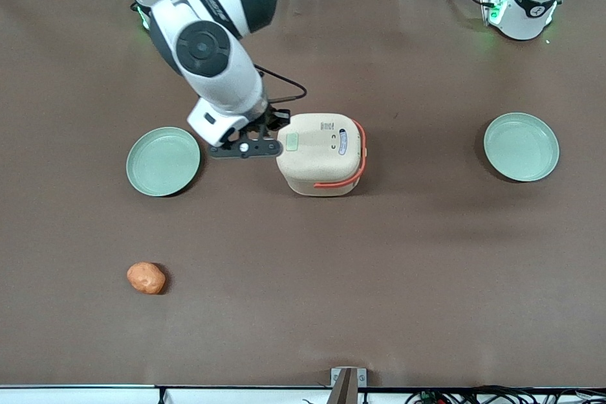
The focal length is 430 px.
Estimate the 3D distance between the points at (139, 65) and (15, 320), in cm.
73.7
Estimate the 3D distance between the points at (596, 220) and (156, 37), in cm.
107.6
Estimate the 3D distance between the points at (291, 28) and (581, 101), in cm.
86.8
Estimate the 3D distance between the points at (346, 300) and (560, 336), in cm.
50.1
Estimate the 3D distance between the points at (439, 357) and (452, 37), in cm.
89.1
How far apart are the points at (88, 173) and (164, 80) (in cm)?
33.3
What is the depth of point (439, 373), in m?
0.96
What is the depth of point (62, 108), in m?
1.23
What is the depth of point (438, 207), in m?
1.10
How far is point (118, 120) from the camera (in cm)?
120.9
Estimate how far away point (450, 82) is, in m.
1.23
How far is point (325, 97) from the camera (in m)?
1.22
